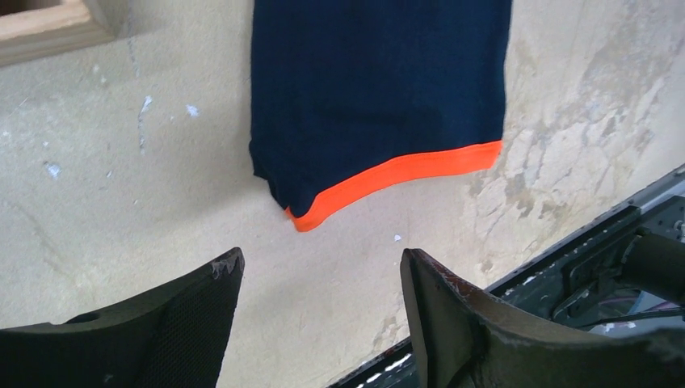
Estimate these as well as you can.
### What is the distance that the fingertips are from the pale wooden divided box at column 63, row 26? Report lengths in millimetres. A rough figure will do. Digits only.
128

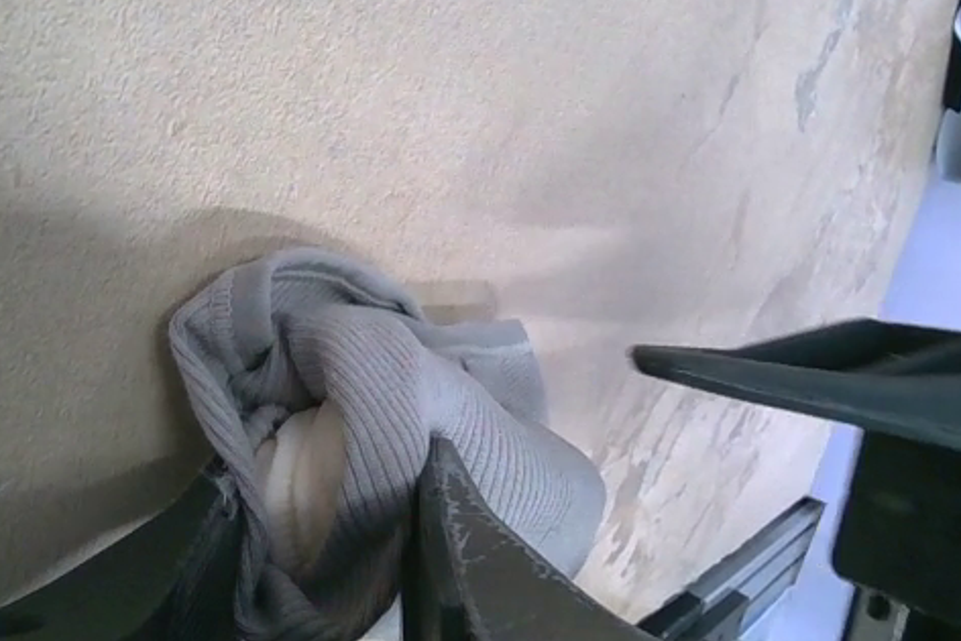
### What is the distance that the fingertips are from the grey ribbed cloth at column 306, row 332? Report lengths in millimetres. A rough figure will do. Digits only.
24

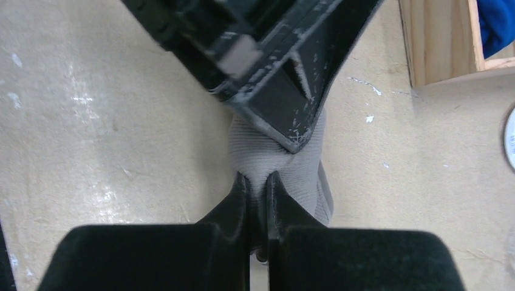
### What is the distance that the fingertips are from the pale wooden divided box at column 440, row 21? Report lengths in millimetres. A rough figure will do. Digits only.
157

